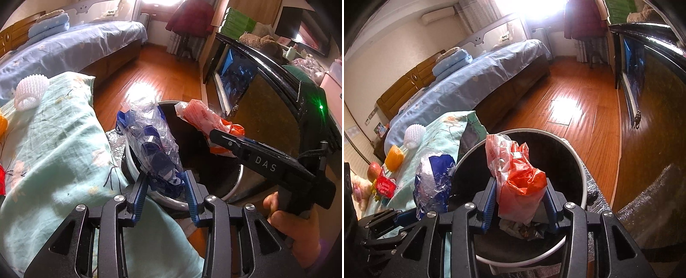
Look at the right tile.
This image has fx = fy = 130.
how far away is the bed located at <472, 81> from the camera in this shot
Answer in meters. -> 0.693 m.
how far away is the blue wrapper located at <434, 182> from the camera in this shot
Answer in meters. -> 0.122 m.
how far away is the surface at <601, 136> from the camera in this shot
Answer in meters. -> 0.684 m.
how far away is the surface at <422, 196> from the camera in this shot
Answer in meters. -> 0.108 m.
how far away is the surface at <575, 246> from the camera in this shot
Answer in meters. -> 0.044 m.
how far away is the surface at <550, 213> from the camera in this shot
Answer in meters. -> 0.079 m.
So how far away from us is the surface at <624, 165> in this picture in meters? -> 0.345 m.
